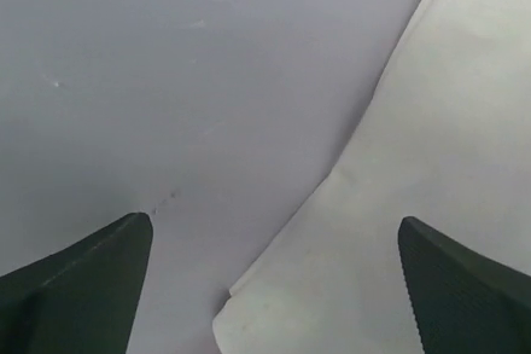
gripper to the cloth @ column 514, row 128: go left or go right?
Right.
How far ahead, along the approach direction, is the cloth @ column 514, row 128 from the gripper fingers?
4.6 centimetres.
